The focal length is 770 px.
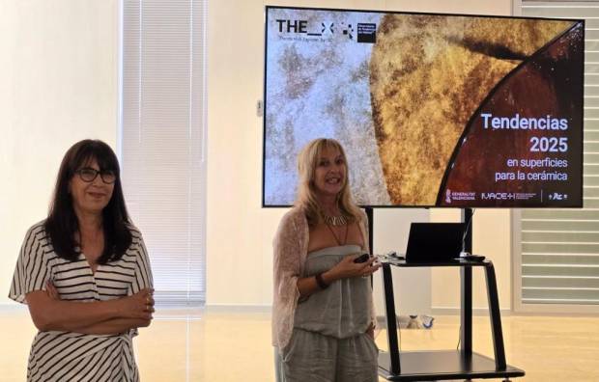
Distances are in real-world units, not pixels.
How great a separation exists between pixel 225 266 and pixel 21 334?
218 centimetres

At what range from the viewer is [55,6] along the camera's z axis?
8.04 metres

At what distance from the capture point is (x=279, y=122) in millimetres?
4945

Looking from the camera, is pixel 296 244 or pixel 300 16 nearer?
pixel 296 244

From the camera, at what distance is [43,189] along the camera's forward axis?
8.05 metres

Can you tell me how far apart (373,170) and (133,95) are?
397 centimetres

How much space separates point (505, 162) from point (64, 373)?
374 cm

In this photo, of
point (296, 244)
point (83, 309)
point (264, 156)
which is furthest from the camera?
point (264, 156)

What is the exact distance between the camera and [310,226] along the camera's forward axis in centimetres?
302

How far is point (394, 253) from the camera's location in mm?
4863

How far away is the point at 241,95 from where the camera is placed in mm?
8102

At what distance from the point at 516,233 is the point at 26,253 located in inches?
266

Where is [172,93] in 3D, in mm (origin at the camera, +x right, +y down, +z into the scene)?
(-1353, -1044, 8195)

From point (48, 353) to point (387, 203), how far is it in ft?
10.4

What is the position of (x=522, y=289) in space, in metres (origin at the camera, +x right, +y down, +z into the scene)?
(2.37, 1.06, 8.20)

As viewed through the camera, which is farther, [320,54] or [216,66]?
[216,66]

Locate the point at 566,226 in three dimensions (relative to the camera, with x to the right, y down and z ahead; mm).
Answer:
(2877, 380, 8289)

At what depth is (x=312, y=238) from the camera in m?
3.02

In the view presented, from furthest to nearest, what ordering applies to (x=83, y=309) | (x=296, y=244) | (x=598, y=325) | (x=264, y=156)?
(x=598, y=325)
(x=264, y=156)
(x=296, y=244)
(x=83, y=309)

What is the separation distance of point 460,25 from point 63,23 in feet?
15.0

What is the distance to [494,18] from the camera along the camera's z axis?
17.2ft

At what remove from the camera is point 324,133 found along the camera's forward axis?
502cm

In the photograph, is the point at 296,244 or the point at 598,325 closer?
the point at 296,244
